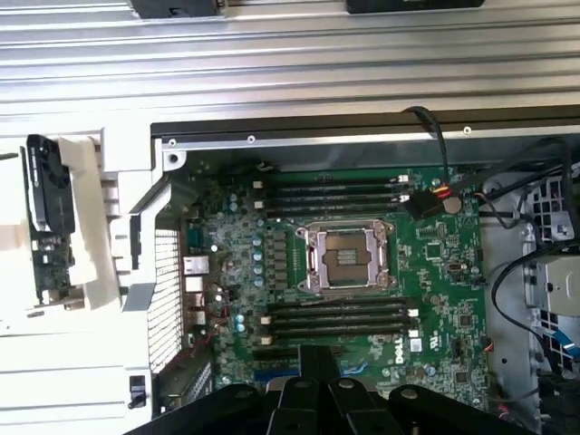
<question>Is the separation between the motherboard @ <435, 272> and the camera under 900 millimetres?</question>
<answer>Yes.</answer>
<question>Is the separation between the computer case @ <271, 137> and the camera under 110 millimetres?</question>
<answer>No.</answer>
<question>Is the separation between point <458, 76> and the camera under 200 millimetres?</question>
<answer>No.</answer>
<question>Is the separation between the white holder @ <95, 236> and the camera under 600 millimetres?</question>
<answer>Yes.</answer>
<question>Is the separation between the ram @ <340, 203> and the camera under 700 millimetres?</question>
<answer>Yes.</answer>
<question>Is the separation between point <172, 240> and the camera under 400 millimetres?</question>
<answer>Yes.</answer>
